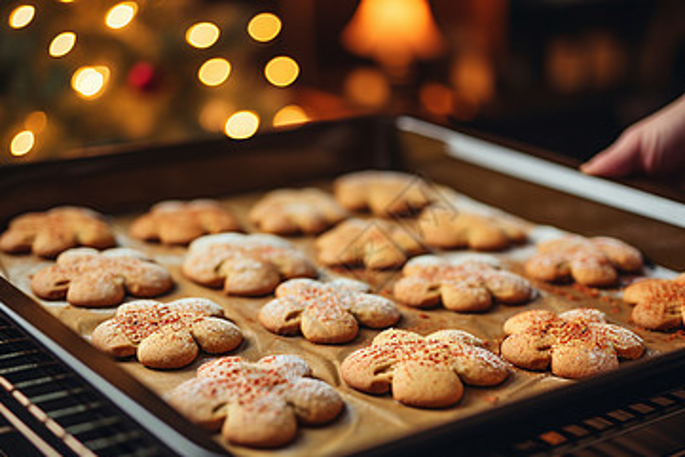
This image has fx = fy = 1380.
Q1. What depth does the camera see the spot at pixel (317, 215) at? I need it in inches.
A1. roughly 32.9 in

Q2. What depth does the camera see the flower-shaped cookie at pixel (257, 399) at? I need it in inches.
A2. roughly 23.2 in

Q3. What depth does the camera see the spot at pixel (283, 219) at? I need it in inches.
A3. roughly 32.4 in

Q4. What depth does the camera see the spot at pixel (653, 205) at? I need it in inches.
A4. roughly 30.0 in

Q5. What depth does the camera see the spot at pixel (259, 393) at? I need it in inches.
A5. roughly 23.4 in

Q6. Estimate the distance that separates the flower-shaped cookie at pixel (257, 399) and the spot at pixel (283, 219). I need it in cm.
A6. roughly 25.0 cm

